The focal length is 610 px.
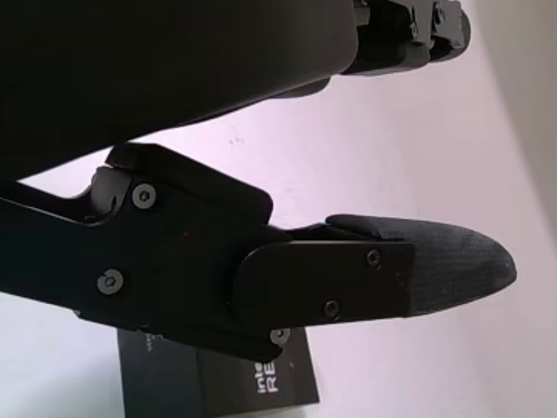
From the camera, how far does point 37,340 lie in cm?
19.4

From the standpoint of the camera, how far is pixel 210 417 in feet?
0.655

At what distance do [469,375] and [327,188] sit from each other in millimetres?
213

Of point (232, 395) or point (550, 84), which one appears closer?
point (232, 395)

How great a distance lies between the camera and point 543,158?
0.481 meters

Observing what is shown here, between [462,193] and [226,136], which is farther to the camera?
[462,193]

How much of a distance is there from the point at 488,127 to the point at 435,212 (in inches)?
3.29

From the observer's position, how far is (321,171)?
40.7cm

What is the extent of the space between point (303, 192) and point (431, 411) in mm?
176

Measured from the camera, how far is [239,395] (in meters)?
0.215

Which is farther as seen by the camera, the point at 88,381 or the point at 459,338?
the point at 459,338

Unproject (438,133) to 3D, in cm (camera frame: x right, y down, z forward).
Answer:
(13.9, -6.5, 51.6)

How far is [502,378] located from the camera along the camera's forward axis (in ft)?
1.612

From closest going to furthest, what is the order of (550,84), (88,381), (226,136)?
(88,381) < (226,136) < (550,84)

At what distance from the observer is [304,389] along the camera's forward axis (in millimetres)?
248

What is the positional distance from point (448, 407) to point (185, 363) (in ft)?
0.957

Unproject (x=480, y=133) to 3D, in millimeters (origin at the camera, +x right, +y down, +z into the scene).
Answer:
(170, -64, 502)

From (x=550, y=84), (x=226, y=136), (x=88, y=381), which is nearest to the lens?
(x=88, y=381)

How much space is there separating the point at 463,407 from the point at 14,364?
36.7 cm

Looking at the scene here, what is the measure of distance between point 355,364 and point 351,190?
0.130 m

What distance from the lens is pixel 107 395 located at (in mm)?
208

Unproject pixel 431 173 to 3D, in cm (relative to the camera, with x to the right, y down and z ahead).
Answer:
(13.2, -3.1, 51.7)

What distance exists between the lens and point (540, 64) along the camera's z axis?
0.483 metres
